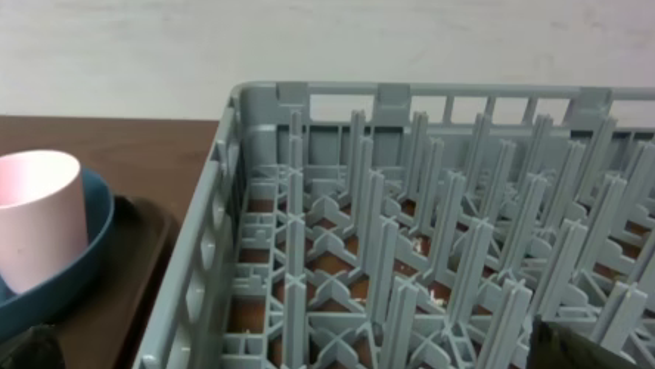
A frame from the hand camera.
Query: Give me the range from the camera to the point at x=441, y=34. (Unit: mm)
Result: 561 millimeters
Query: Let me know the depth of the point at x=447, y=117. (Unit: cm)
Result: 46.2 centimeters
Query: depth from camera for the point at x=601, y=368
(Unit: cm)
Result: 7.8 centimeters
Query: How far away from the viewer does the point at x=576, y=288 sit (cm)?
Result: 34.7 centimeters
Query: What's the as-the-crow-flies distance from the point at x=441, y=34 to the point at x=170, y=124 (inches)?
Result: 13.4 inches
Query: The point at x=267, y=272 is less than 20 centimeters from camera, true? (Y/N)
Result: N
